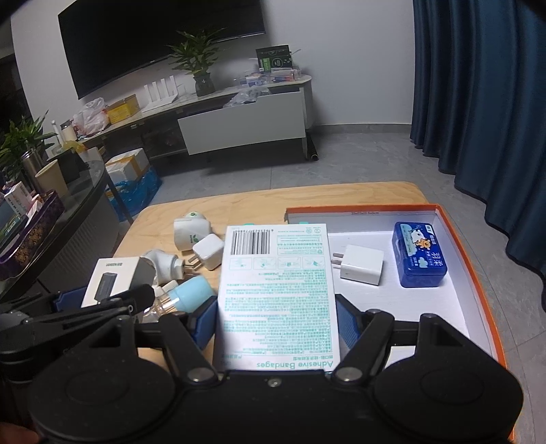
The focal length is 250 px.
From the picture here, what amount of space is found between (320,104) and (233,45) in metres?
0.68

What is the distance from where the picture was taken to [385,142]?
144.6cm

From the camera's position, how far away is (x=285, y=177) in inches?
49.45

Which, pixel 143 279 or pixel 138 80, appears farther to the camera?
pixel 138 80

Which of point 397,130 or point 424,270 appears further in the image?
point 397,130

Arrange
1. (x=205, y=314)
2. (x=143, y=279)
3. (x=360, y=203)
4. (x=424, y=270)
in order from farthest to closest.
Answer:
(x=360, y=203), (x=424, y=270), (x=143, y=279), (x=205, y=314)

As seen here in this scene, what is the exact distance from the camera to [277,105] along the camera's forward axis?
1.04 m

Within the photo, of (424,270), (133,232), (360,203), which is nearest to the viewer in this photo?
(424,270)

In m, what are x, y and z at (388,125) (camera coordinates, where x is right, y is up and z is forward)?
(0.781, 0.786, 1.496)

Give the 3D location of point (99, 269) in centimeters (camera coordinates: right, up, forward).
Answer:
(-15.1, -2.5, 18.0)

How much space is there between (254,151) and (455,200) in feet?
3.90

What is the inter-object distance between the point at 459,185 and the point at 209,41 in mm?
1490

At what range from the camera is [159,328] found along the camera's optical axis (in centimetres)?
8.4

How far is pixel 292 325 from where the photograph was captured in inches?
4.74

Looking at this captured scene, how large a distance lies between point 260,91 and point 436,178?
39.01 inches

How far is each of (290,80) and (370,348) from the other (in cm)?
133.1

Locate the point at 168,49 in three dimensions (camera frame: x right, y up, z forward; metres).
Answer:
(-0.634, 1.132, 1.095)

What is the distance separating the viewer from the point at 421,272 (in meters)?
0.26

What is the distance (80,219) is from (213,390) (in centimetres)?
62.5

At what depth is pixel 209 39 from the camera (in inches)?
40.61

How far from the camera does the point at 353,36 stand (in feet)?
3.57

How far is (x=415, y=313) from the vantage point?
0.25 metres

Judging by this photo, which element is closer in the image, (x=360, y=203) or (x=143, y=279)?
(x=143, y=279)
